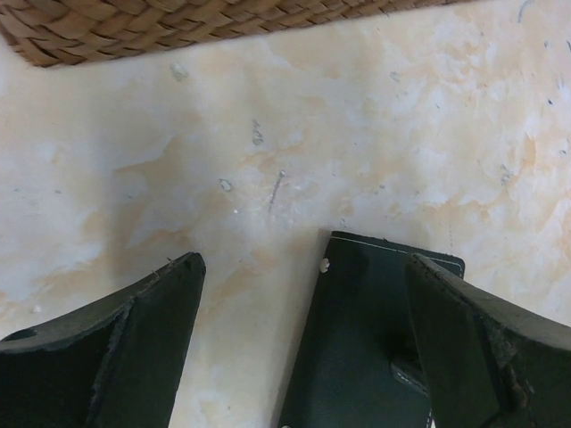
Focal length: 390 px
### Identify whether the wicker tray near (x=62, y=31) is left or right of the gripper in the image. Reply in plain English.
Left, judging by the image.

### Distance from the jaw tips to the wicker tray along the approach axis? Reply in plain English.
The wicker tray: 11 mm.

